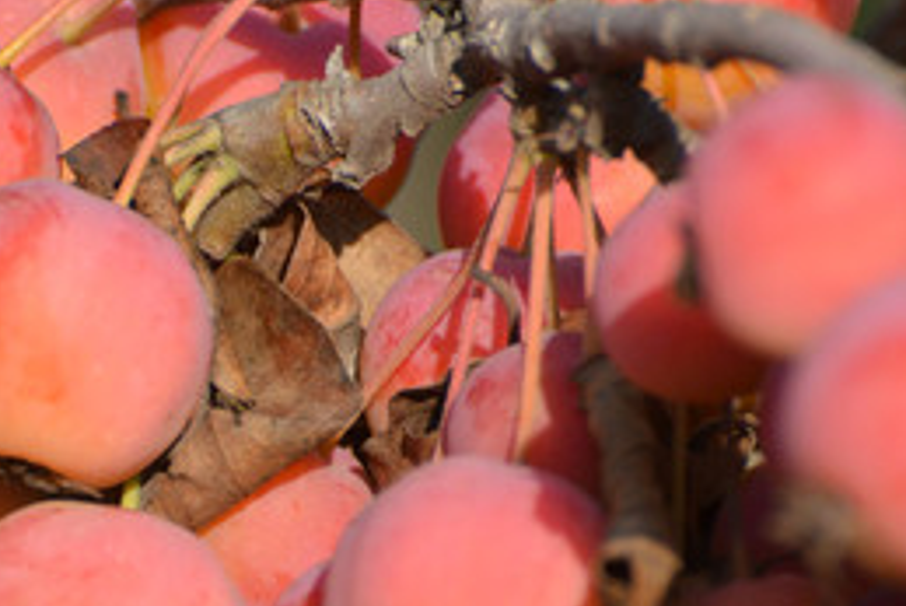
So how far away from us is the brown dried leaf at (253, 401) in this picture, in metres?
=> 0.227
